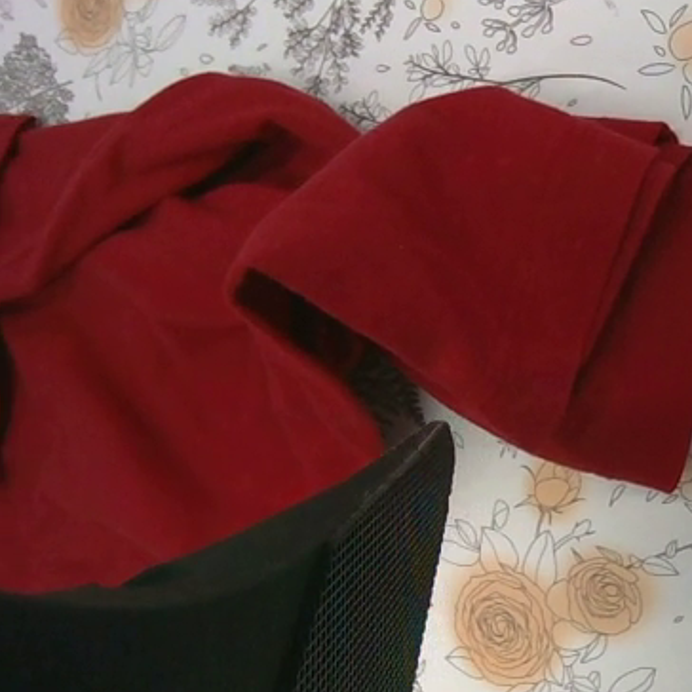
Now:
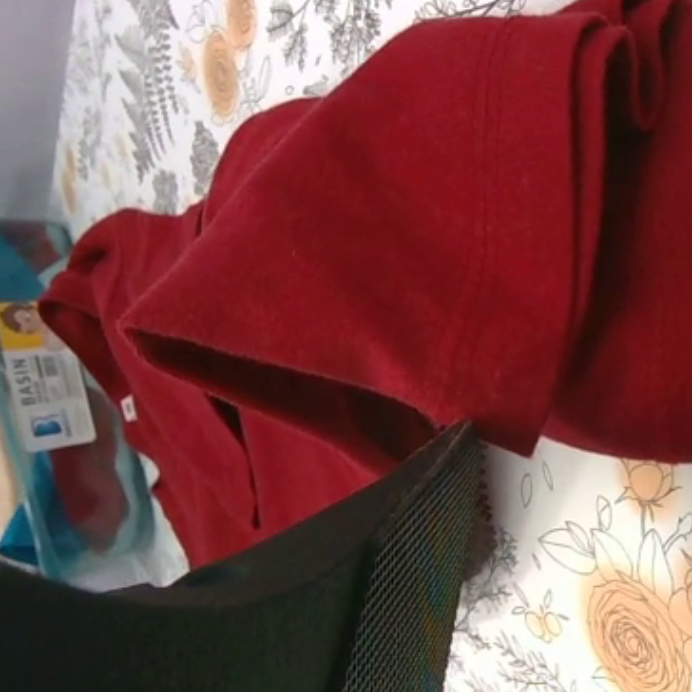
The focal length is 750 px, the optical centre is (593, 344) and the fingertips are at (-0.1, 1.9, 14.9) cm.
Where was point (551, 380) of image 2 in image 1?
[563, 406]
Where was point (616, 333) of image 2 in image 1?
[598, 377]
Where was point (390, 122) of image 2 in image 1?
[460, 159]
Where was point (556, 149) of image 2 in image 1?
[610, 233]
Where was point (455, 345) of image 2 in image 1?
[505, 354]
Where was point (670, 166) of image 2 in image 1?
[659, 265]
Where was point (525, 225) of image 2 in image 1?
[566, 278]
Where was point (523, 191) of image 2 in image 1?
[572, 253]
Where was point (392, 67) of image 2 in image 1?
[468, 115]
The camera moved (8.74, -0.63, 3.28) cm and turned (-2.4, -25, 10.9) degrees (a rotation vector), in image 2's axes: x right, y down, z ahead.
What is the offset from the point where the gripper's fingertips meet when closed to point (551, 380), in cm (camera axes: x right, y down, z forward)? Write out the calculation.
Same point in image 1: (563, 406)
Lens distortion: small
Without the rotation = (563, 406) rotated by (2.4, 25, -10.9) degrees = (915, 350)
Shift in x = 915 − 551 = 364 px
Pixels from centre = 915 − 593 = 322 px
Depth = (focal length × move right − pixels from centre × move ahead) ÷ shift = (750 × 8.74 − 322 × 3.28) ÷ 364 = (6555 − 1056.16) ÷ 364 = 5498.84 ÷ 364 = 15.1 cm
Right of the camera = (x − centre x) × depth ÷ focal length = (551 − 593) × 15.1 ÷ 750 = -0.8 cm
Down from the camera = (y − centre y) × depth ÷ focal length = (380 − 344) × 15.1 ÷ 750 = 0.7 cm
From the fingertips = (right, down, depth) − fingertips = (-0.8, 0.7, 15.1) − (-0.1, 1.9, 14.9) = (-0.7, -1.2, 0.2) cm
Would closing now pinch that exact spot? maybe
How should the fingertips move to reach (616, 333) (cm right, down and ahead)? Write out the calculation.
Same point in image 1: (598, 377)
Lens distortion: small
Without the rotation = (598, 377) rotated by (2.4, 25, -10.9) degrees = (951, 312)
Shift in x = 951 − 616 = 335 px
Pixels from centre = 951 − 593 = 358 px
Depth = (focal length × move right − pixels from centre × move ahead) ÷ shift = (750 × 8.74 − 358 × 3.28) ÷ 335 = (6555 − 1174.24) ÷ 335 = 5380.76 ÷ 335 = 16.1 cm
Right of the camera = (x − centre x) × depth ÷ focal length = (616 − 593) × 16.1 ÷ 750 = 0.5 cm
Down from the camera = (y − centre y) × depth ÷ focal length = (333 − 344) × 16.1 ÷ 750 = -0.2 cm
From the fingertips = (right, down, depth) − fingertips = (0.5, -0.2, 16.1) − (-0.1, 1.9, 14.9) = (0.6, -2.1, 1.2) cm
Would closing now pinch that exact spot? no
